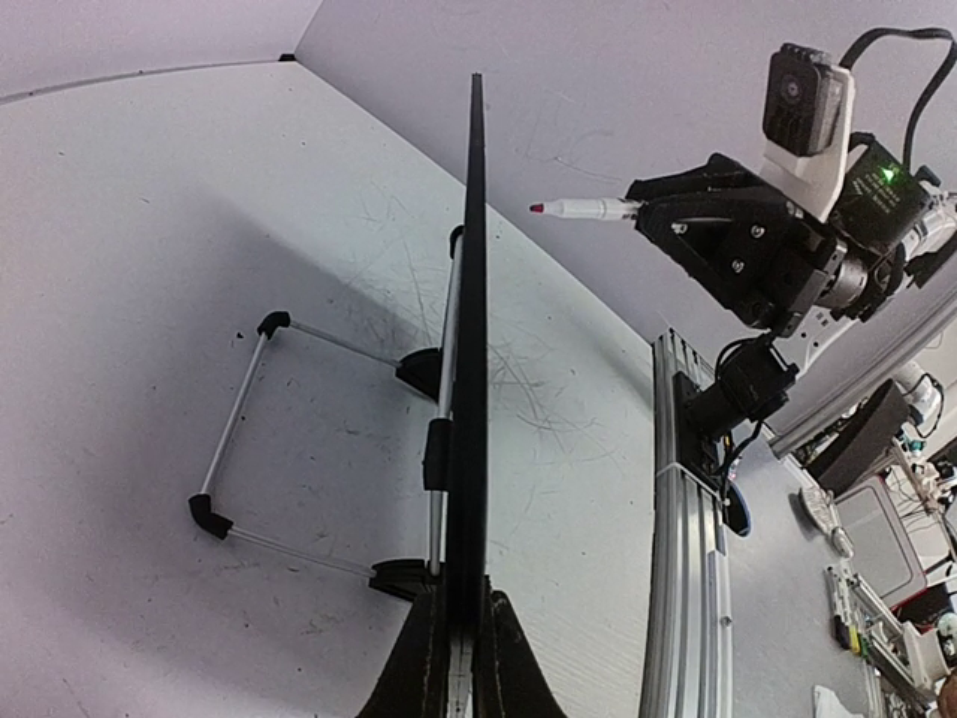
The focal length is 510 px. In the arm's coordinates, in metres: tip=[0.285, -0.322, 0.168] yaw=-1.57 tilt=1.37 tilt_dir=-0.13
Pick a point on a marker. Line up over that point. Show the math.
Marker: at (562, 208)
Going straight down, the gripper lands at: (266, 701)
Offset right in the picture ≈ 0.027 m
Offset up in the picture ≈ 0.163 m
Picture right, in the arm's axes = (cos(yaw), sin(yaw)) = (cos(-1.57), sin(-1.57)) = (0.001, -1.000)
Picture up, in the arm's axes = (-sin(yaw), cos(yaw)) = (1.000, 0.001)
Move = offset right × picture right + offset up × picture up = 0.027 × (0.001, -1.000) + 0.163 × (1.000, 0.001) = (0.163, -0.027) m
New position = tip + move = (0.285, -0.322) + (0.163, -0.027) = (0.448, -0.349) m
Length of the move = √(0.163² + (-0.027)²) = 0.165 m
Lined up to begin with (within 0.02 m)? 0.165 ≥ 0.02, so no
